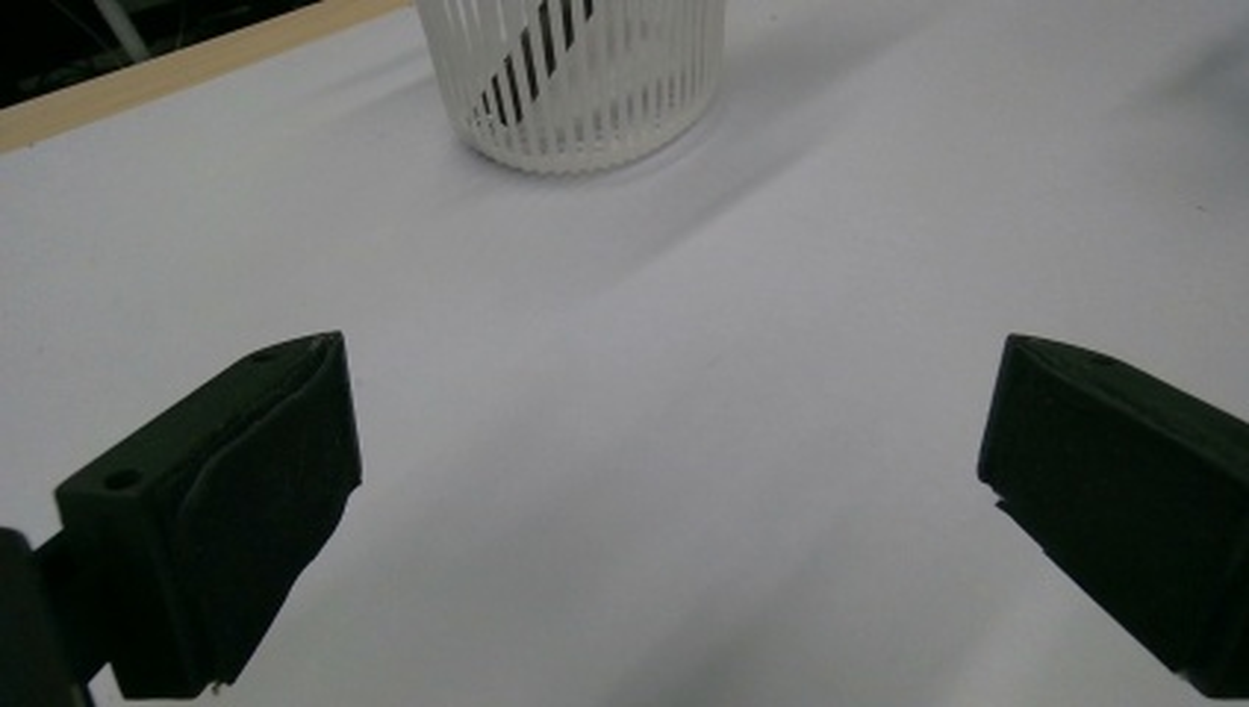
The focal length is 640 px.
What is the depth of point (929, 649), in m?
0.15
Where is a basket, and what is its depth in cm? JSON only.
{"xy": [575, 81], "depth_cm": 22.7}
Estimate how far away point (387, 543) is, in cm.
16.6
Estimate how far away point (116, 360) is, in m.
0.21
